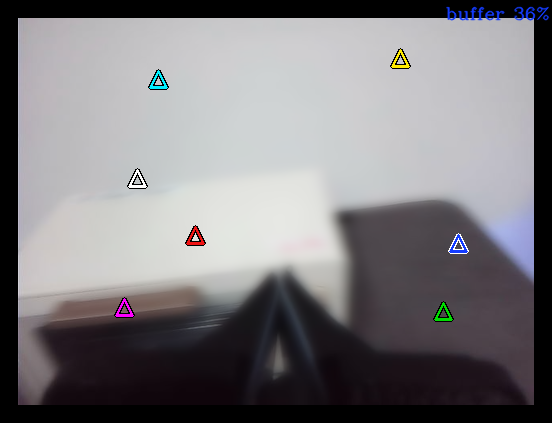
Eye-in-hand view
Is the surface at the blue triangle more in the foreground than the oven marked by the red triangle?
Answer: no
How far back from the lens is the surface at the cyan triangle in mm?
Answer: around 619 mm
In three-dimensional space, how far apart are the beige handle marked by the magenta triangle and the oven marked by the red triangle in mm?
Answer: around 106 mm
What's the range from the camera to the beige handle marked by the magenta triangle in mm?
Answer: around 341 mm
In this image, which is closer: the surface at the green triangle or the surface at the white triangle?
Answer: the surface at the green triangle
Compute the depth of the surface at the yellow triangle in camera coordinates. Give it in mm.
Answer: around 650 mm
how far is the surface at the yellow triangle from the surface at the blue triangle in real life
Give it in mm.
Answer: around 355 mm
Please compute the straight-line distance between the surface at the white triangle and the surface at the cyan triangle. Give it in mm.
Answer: around 198 mm
